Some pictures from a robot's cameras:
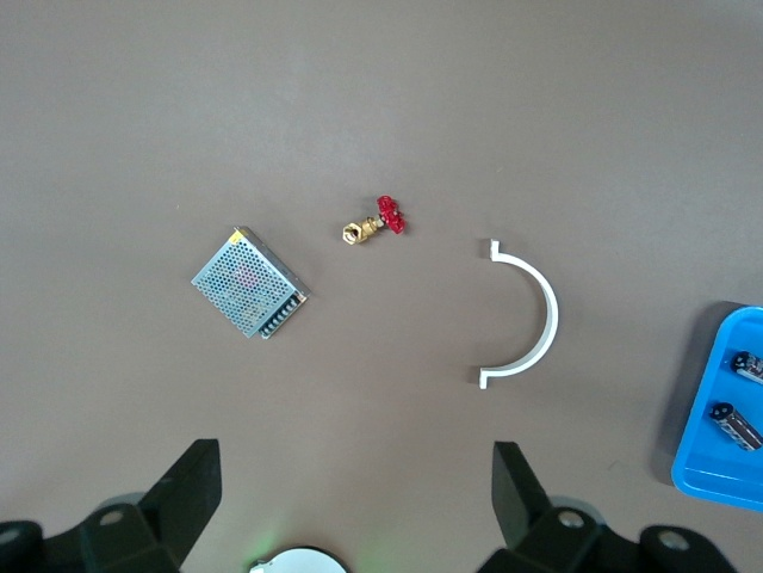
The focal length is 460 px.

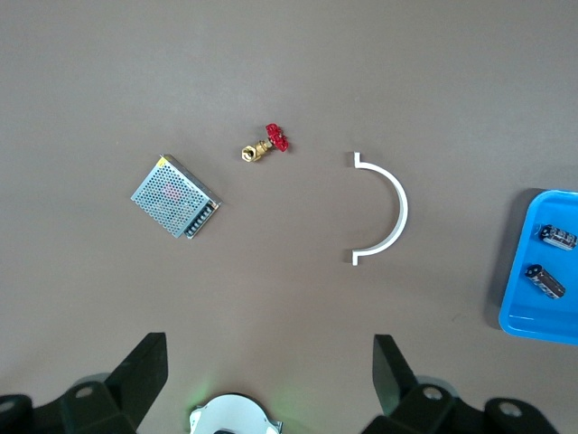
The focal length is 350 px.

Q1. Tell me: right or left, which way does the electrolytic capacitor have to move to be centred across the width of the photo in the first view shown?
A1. Left

